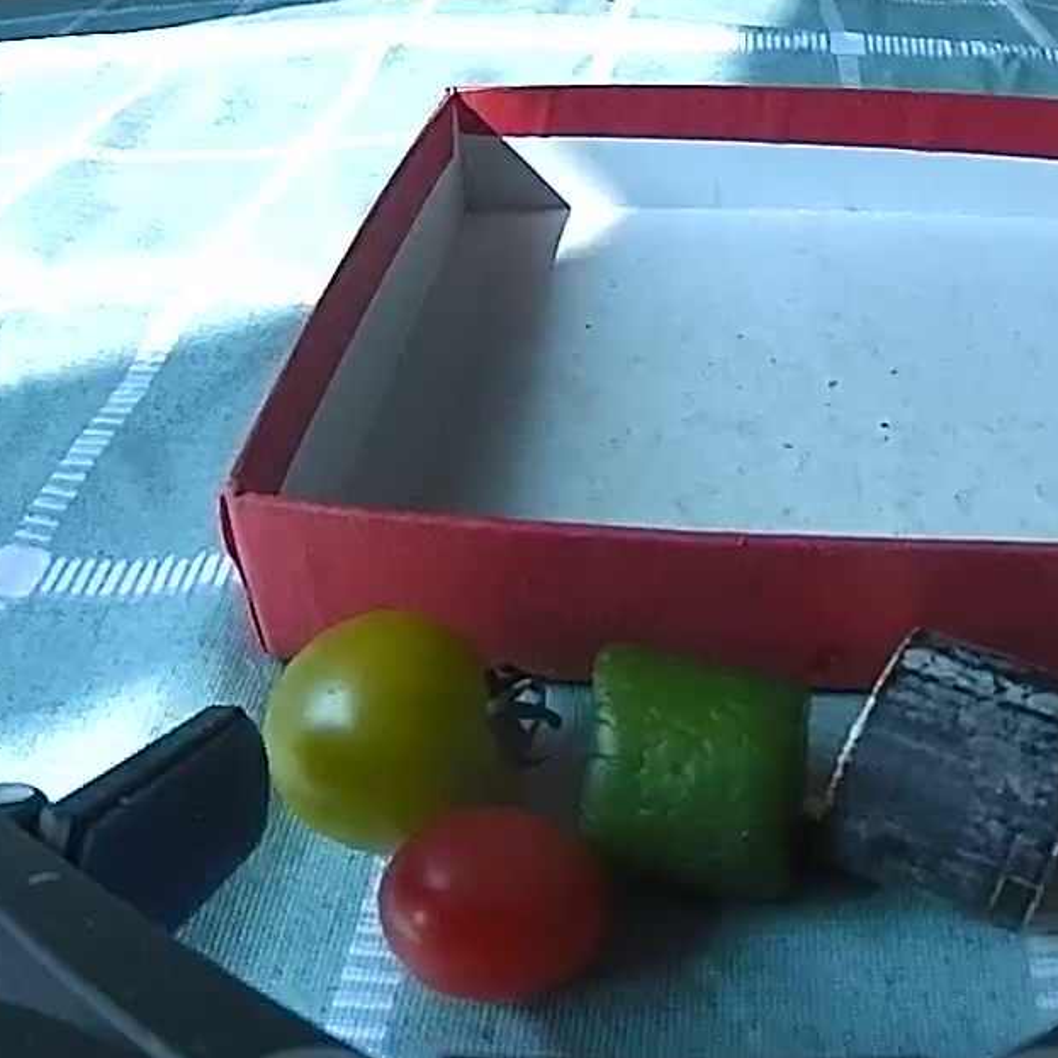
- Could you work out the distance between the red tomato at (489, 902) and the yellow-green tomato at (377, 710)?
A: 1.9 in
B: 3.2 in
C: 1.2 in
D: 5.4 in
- C
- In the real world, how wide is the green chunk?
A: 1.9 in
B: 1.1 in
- B
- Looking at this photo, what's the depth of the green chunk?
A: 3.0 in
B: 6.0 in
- B
